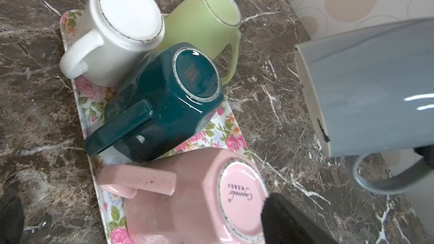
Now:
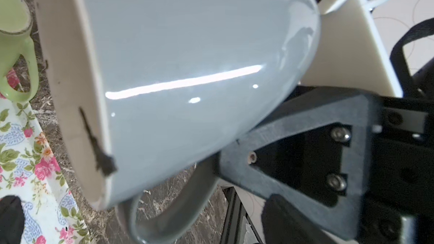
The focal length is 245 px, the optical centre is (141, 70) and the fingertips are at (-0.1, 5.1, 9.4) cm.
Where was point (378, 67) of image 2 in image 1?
out of view
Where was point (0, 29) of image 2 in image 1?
[225, 22]
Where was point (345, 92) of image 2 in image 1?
out of view
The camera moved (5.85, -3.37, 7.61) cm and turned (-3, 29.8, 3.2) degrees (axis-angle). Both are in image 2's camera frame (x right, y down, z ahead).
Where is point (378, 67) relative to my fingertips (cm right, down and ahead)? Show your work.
Match in image 1: out of view, so can't triangulate
Depth by eye: about 12.7 cm
Right of the camera = (x - centre x) * depth / focal length = (378 - 141) * 12.7 / 245 = 12.3 cm
Down from the camera = (y - centre y) * depth / focal length = (67 - 70) * 12.7 / 245 = -0.2 cm
Offset = (right, down, depth) - fingertips = (12.3, -0.2, 12.7) - (-0.1, 5.1, 9.4) = (12.4, -5.3, 3.3) cm
Would closing now pinch that exact spot? no
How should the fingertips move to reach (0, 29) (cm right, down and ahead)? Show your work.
Match in image 1: (225, 22)
Lens distortion: small
Without the rotation = (225, 22) rotated by (3, -29.8, -3.2) degrees = (91, 9)
Disparity in x = 91 - 0 = 91 px
Pixels from centre = 91 - 141 = -50 px
Depth = (focal length * move right - pixels from centre * move ahead) / disparity = (245 * 5.85 - (-50) * 7.61) / 91 = (1433.25 - (-380.5)) / 91 = 1813.75 / 91 = 19.9 cm
Right of the camera: about -11.5 cm
Down from the camera: about -3.1 cm
Offset = (right, down, depth) - fingertips = (-11.5, -3.1, 19.9) - (-0.1, 5.1, 9.4) = (-11.4, -8.2, 10.5) cm
Would closing now pinch that exact spot? no
